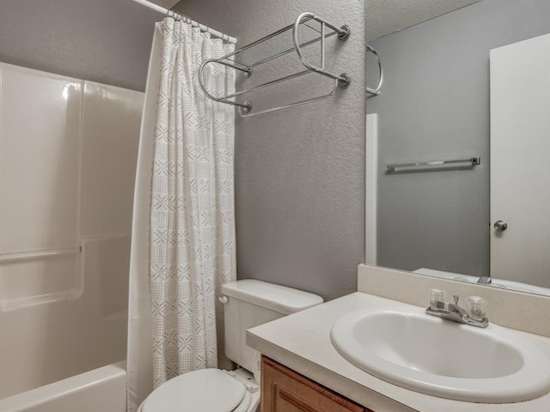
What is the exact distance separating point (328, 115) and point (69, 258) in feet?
5.19

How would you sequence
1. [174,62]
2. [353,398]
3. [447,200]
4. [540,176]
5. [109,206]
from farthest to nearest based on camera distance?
[109,206]
[174,62]
[447,200]
[540,176]
[353,398]

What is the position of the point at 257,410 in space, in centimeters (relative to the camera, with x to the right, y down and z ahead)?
(-7, 79, 126)

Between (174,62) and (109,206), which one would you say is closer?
(174,62)

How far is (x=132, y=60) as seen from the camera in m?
2.22

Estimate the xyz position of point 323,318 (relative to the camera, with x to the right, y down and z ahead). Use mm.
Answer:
(140, 321, 924)

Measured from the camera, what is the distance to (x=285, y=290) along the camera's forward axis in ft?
4.61

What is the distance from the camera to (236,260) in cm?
170

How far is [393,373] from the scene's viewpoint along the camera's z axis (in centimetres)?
60

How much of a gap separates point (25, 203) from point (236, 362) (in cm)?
131

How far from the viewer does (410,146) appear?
111 centimetres

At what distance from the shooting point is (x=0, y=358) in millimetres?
1563

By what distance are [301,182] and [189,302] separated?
72cm

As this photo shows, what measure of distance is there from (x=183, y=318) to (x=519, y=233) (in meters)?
1.26

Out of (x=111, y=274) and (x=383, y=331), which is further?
(x=111, y=274)

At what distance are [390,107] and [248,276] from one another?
1049mm

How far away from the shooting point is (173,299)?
4.79ft

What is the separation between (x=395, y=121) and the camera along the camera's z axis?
1.14 m

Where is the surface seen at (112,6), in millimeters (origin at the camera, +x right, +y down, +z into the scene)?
(-1040, -1278, 2121)

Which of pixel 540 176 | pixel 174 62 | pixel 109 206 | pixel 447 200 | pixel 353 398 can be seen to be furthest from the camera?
pixel 109 206

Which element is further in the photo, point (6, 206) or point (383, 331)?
point (6, 206)

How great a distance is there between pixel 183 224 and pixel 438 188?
103 centimetres

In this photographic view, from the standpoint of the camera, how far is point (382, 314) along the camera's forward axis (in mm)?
941
